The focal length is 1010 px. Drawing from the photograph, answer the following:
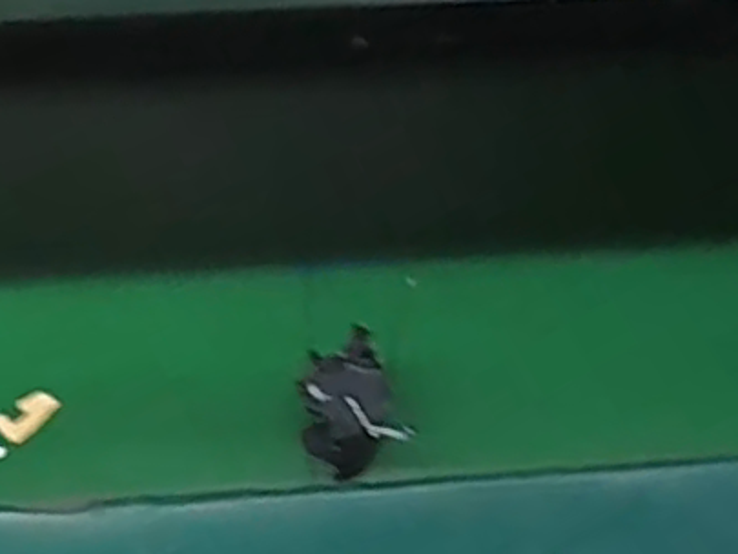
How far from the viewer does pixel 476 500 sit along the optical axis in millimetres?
481

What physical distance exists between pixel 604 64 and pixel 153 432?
350 mm

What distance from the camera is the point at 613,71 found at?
2.057 ft

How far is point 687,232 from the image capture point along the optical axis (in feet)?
2.115

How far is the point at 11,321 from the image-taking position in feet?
1.853

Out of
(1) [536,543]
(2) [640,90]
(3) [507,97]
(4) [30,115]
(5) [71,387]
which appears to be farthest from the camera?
(4) [30,115]

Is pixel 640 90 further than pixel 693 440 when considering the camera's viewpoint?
Yes

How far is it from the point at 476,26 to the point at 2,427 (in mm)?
389

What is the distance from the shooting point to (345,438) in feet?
1.488

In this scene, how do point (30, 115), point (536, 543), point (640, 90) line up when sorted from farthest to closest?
point (30, 115), point (640, 90), point (536, 543)

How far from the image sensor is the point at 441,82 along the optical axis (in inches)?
28.14

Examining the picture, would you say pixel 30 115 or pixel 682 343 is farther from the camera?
pixel 30 115

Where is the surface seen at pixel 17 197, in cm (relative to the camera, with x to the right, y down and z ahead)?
(-26.9, -6.1, 78.5)

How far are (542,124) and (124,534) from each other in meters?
0.382

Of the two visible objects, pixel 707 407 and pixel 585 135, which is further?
pixel 585 135

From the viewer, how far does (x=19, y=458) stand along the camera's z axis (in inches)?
20.56

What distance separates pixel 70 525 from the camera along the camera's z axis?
47.9 cm

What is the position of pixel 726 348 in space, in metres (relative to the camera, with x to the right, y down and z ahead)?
(0.197, 0.040, 0.552)

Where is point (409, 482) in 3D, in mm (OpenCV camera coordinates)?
(20, 101, 497)

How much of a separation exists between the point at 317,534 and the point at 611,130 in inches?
13.02

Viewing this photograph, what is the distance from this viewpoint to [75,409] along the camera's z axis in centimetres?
54.3

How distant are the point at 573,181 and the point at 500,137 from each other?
6.1 cm

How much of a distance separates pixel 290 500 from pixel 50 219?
1.335 feet
